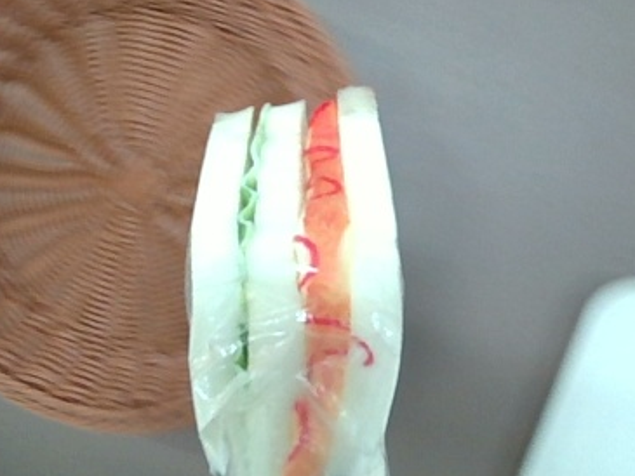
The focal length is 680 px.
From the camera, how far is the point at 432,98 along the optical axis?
0.424 meters

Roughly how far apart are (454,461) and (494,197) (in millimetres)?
175

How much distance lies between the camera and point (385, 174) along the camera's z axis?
6.65 inches

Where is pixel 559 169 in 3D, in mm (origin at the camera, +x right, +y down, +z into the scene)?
(152, -43, 419)

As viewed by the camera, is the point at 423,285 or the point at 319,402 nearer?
the point at 319,402

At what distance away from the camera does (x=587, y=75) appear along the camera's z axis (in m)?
0.413

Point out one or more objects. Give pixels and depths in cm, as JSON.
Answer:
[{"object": "wrapped sandwich", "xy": [294, 330], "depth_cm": 14.6}]

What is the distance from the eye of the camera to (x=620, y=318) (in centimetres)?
41.7

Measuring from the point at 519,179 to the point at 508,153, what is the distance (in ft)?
0.058

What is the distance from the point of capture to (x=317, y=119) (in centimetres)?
18.4

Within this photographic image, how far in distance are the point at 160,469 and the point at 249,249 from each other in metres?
0.349

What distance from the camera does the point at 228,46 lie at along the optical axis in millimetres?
421

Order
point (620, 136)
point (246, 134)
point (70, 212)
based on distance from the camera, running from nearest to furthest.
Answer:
point (246, 134)
point (620, 136)
point (70, 212)

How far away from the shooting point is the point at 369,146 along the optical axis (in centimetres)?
17.4

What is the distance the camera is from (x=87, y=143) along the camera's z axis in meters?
0.437

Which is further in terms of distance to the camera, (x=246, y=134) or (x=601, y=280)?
(x=601, y=280)

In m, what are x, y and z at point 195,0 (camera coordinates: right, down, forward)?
(-0.073, -0.142, 0.409)

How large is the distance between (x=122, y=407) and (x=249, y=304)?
29.0 cm
